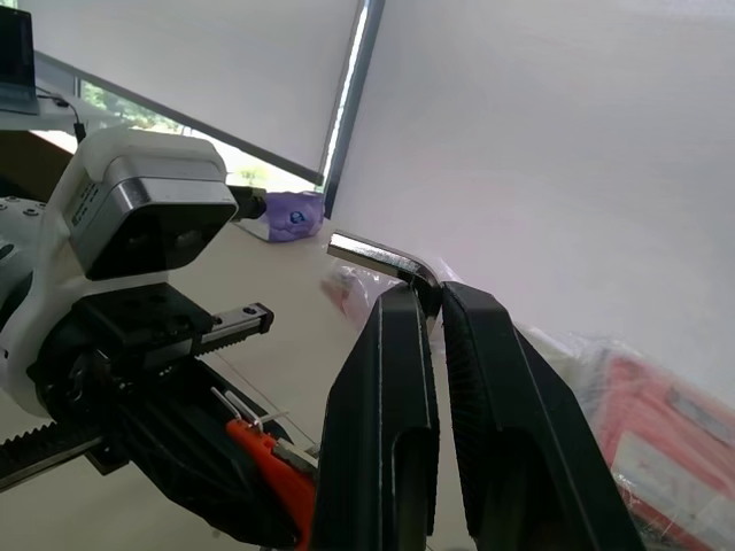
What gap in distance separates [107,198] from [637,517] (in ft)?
1.182

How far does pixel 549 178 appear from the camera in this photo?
0.703 m

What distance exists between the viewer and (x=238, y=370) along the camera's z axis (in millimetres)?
404

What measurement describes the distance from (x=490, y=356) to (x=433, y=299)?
0.029 metres

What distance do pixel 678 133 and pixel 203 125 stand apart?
3.039 ft

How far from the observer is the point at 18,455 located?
14.0 cm

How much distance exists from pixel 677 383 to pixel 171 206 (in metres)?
0.664

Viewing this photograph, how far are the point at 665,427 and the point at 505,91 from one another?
542mm

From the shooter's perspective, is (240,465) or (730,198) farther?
(730,198)

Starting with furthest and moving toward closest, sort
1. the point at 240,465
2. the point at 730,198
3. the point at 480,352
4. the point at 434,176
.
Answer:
the point at 434,176 → the point at 730,198 → the point at 240,465 → the point at 480,352

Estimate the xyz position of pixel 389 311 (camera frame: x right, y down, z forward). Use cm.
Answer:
(0.5, 0.6, 7.8)

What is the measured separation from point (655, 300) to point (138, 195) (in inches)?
27.64

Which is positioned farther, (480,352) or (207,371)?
(207,371)

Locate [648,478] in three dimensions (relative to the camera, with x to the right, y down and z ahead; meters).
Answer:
(0.208, 0.148, 0.325)

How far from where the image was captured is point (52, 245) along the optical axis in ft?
0.466

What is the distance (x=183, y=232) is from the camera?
0.151 metres

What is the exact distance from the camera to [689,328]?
2.020 feet

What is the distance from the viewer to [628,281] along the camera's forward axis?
2.145 feet

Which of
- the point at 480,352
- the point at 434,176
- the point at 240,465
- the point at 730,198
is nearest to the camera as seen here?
the point at 480,352

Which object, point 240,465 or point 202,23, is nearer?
point 240,465

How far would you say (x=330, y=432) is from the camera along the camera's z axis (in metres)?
0.062

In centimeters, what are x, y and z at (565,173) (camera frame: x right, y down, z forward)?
(31.2, -15.6, 68.9)

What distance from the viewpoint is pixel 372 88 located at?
0.849 meters
